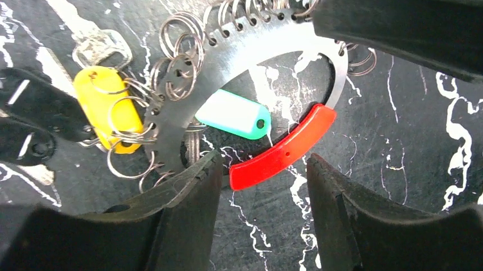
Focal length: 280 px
**If something were placed exactly halfway between the yellow key at (97, 81) and the red plastic segment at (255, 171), would it appear to the left of the yellow key at (97, 81)?**
no

**One person says the yellow key at (97, 81) is left of the red plastic segment in the camera view; another says right. Which word did the mistaken person use: right or left?**
right

